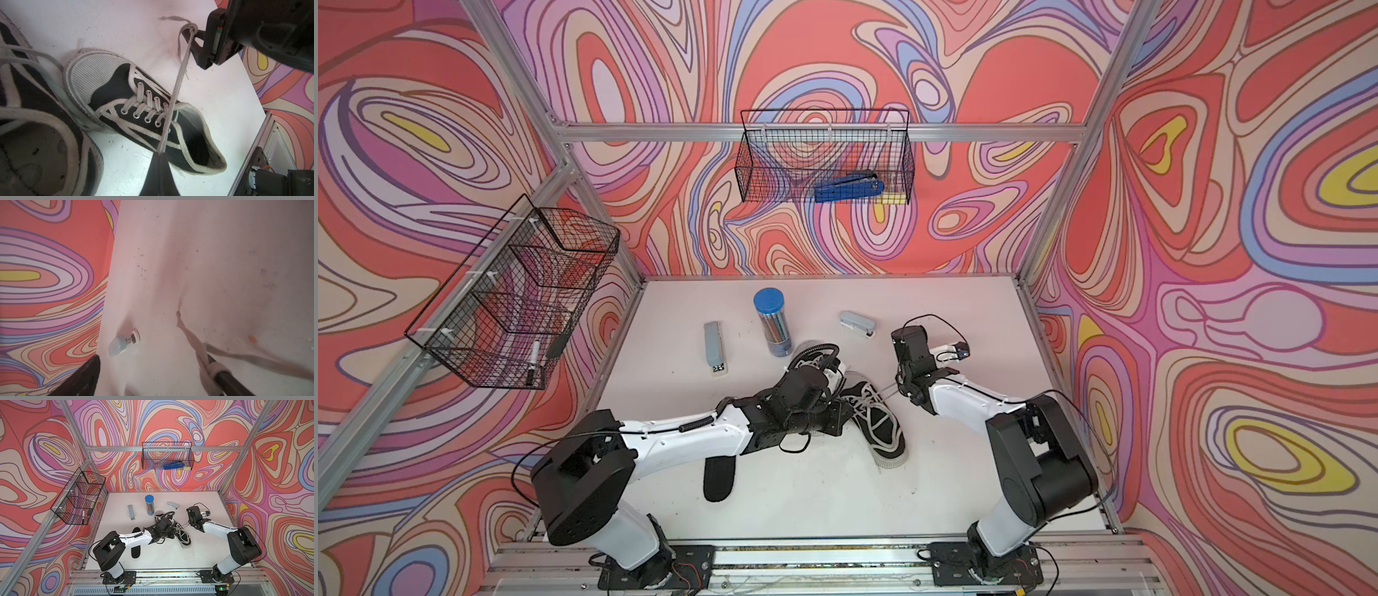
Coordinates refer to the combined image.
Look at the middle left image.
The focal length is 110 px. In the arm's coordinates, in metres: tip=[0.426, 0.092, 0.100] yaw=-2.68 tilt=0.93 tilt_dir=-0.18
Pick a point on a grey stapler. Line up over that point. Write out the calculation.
Grey stapler: pixel (122, 344)
Going straight down, the gripper lands at: (200, 338)
Gap right in the image ≈ -0.145 m
Gap up in the image ≈ -0.036 m
Image right, in the arm's axes = (cos(yaw), sin(yaw)) = (cos(-2.68), sin(-2.68)) = (-0.895, -0.445)
Image up, in the arm's axes = (-sin(yaw), cos(yaw)) = (0.445, -0.895)
Move = gap right · image right + gap up · image up = -0.145 · (-0.895, -0.445) + (-0.036) · (0.445, -0.895) = (0.114, 0.097) m
Target = tip + move = (0.426, 0.092) + (0.114, 0.097) = (0.540, 0.189) m
Length of the move = √(0.114² + 0.097²) = 0.150 m
Already lined up (within 0.02 m)? 0.150 ≥ 0.02, so no
